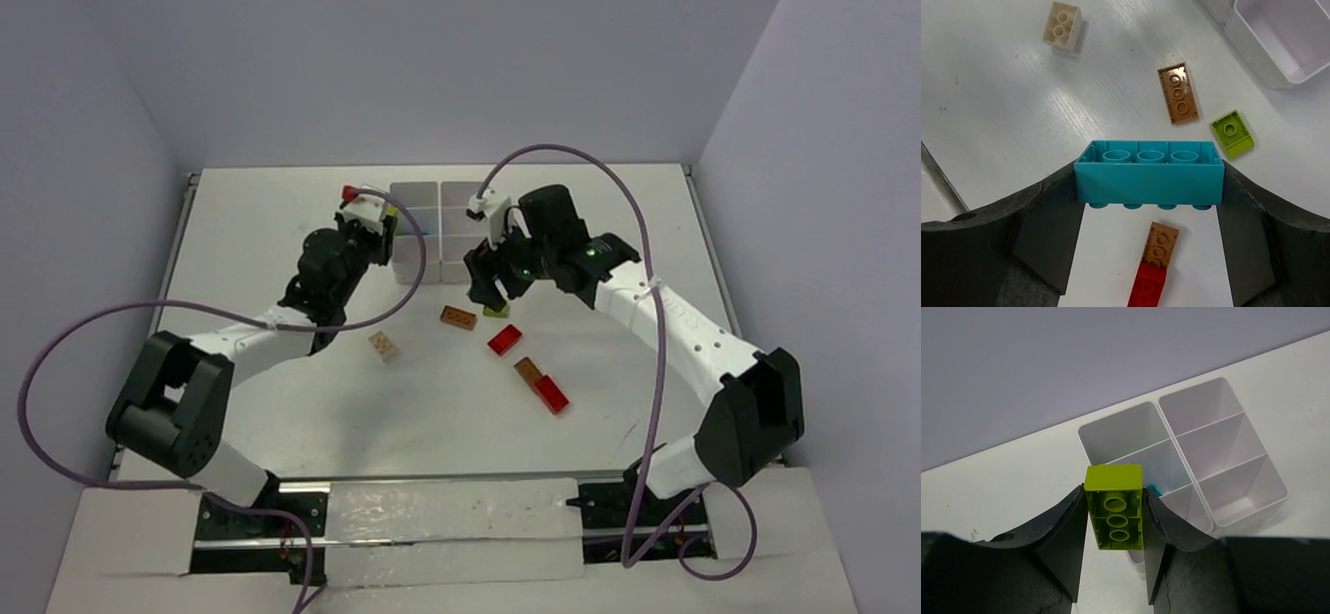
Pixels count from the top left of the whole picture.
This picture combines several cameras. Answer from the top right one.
[request] Which one's further back, the orange-brown plate at (x=1178, y=92) or the long cyan brick at (x=1149, y=173)?
[reply] I think the orange-brown plate.
[request] What's the distance between the orange-brown plate at (x=1178, y=92) and the long cyan brick at (x=1149, y=173)?
[reply] I get 214 millimeters.
[request] How wide does the hand have to open to take the tan brick at (x=1062, y=25)?
[reply] 37 millimeters wide.
